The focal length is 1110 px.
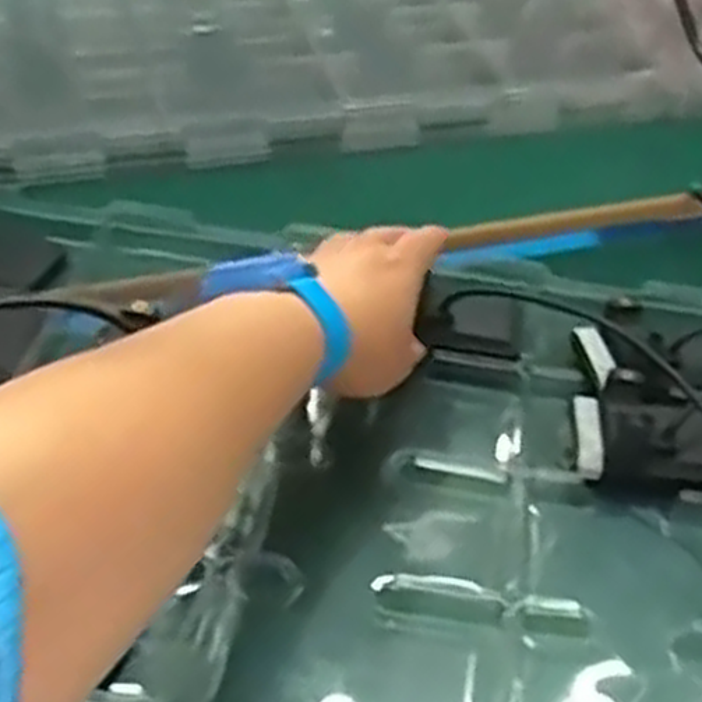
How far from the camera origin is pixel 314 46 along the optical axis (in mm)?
778

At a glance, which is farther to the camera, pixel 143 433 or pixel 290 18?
pixel 290 18

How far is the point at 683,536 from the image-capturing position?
0.49m

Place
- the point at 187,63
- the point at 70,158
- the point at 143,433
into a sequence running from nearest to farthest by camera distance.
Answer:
the point at 143,433
the point at 70,158
the point at 187,63

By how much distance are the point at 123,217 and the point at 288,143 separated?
0.442 ft

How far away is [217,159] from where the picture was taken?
0.67 metres

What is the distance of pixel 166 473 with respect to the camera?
12.47 inches

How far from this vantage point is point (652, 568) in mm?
513

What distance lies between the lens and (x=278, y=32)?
0.80 meters

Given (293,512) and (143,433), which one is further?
(293,512)

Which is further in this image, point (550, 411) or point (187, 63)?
point (187, 63)

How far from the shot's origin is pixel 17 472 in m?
0.28

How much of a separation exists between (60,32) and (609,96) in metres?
0.38

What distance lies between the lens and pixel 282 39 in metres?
0.79

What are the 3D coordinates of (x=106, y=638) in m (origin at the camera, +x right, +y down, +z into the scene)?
(-0.065, 0.077, 0.303)

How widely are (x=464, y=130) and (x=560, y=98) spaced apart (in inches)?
2.75

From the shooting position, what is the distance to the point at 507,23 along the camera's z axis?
31.58 inches

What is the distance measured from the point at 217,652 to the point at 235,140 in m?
0.34

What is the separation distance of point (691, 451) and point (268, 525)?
19.3 cm

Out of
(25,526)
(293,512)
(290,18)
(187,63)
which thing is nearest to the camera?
(25,526)

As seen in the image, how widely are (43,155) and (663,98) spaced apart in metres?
0.41

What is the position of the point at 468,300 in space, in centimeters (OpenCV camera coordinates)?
(5.9, -2.5, 55.5)

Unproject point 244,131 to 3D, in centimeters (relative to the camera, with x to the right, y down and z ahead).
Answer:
(-6.5, -13.4, 67.4)
